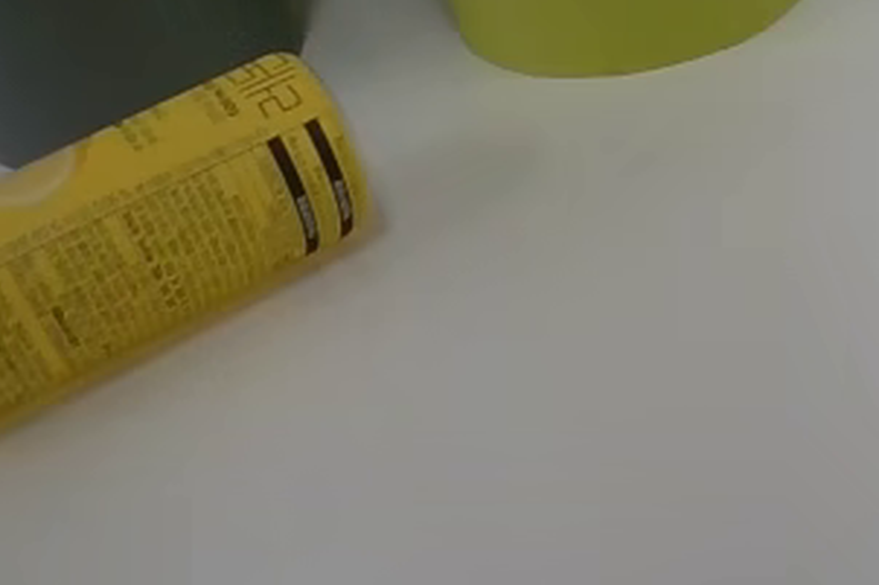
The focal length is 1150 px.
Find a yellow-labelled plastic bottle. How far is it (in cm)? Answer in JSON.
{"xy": [50, 277], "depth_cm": 32.9}
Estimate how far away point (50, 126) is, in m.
0.466
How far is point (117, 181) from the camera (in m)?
0.336
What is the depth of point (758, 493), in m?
0.279
